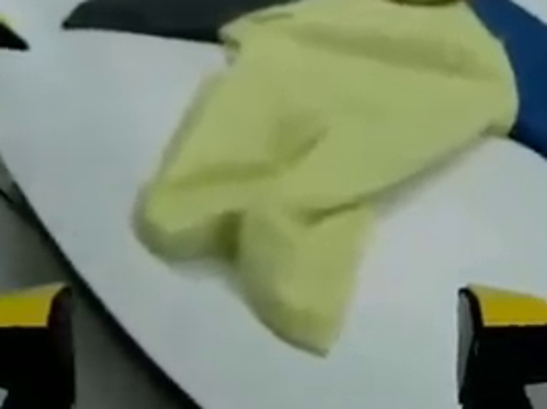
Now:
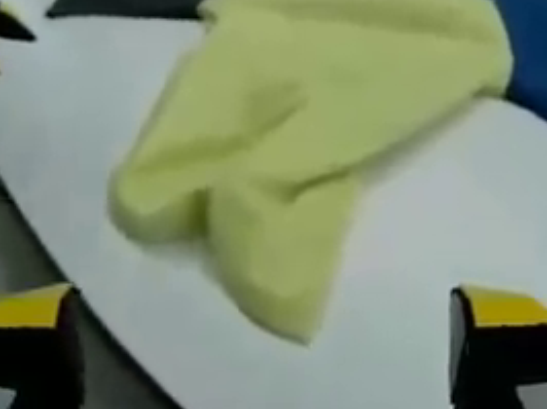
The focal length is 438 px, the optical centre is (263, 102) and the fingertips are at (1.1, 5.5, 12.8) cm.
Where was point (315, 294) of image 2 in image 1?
[331, 311]
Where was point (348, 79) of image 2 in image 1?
[367, 112]
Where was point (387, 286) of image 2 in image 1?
[397, 306]
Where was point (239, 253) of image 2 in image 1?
[268, 273]
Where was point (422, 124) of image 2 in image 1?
[434, 159]
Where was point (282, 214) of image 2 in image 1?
[304, 238]
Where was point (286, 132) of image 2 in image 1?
[311, 161]
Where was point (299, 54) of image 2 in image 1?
[321, 85]
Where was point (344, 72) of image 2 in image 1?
[363, 106]
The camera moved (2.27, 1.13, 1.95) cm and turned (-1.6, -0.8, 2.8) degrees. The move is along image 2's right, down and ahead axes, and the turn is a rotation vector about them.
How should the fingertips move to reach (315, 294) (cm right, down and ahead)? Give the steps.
Same point in image 1: (331, 311)
Lens distortion: too large to triangulate
Depth by eye ≈ 21.6 cm
Right of the camera ≈ 2.8 cm
Down from the camera ≈ 10.3 cm
From the fingertips = (right, down, depth) − fingertips = (2.8, 10.3, 21.6) − (1.1, 5.5, 12.8) = (1.7, 4.8, 8.8) cm
Would the fingertips close on that exact spot? no
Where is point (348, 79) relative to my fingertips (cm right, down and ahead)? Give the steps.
Same point in image 1: (367, 112)
Lens distortion: small
With the camera's turn undone = (367, 112) rotated by (1.6, 0.8, -2.8) degrees = (374, 95)
Shift in x = 374 − 348 = 26 px
Pixels from centre = 374 − 263 = 111 px
Depth = (focal length × move right − pixels from centre × move ahead) ÷ shift = (438 × 2.27 − 111 × 1.95) ÷ 26 = (994.26 − 216.45) ÷ 26 = 777.81 ÷ 26 = 29.9 cm
Right of the camera = (x − centre x) × depth ÷ focal length = (348 − 263) × 29.9 ÷ 438 = 5.8 cm
Down from the camera = (y − centre y) × depth ÷ focal length = (79 − 102) × 29.9 ÷ 438 = -1.6 cm
From the fingertips = (right, down, depth) − fingertips = (5.8, -1.6, 29.9) − (1.1, 5.5, 12.8) = (4.7, -7.1, 17.1) cm
Would the fingertips close on that exact spot? no
